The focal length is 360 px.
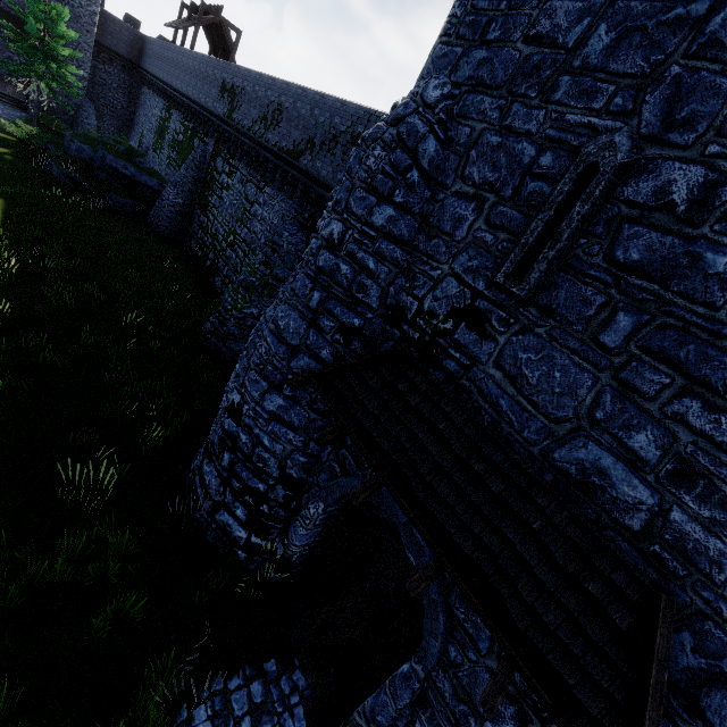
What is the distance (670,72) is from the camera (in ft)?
12.9

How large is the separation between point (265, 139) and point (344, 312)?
43.8 feet

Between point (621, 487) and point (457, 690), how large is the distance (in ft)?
12.3

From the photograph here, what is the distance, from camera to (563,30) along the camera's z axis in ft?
15.6

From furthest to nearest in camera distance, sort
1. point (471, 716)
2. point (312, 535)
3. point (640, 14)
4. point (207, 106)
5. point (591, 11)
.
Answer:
point (207, 106) → point (312, 535) → point (471, 716) → point (591, 11) → point (640, 14)

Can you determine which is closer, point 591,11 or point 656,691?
point 656,691

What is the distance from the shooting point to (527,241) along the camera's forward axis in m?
4.78

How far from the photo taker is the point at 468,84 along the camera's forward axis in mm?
5730

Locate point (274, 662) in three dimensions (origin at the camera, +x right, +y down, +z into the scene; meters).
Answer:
(-1.73, 5.81, 7.05)

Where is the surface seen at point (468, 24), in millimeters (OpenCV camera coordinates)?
(1681, -5426, 5816)

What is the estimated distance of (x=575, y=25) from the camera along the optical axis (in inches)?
184

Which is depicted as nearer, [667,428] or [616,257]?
[667,428]

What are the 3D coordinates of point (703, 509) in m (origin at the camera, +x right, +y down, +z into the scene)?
(3.28, 1.41, 3.51)

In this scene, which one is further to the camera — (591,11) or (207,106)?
(207,106)

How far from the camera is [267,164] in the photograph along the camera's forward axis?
1641cm

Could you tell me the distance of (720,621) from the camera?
337 cm

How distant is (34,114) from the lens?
87.9ft

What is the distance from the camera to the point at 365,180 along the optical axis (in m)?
6.43

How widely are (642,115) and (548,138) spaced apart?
1.02 metres

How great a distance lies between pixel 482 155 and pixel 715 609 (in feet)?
19.7

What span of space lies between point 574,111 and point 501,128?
97 cm

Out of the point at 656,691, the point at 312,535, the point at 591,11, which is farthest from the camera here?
the point at 312,535

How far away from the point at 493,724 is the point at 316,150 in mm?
15291
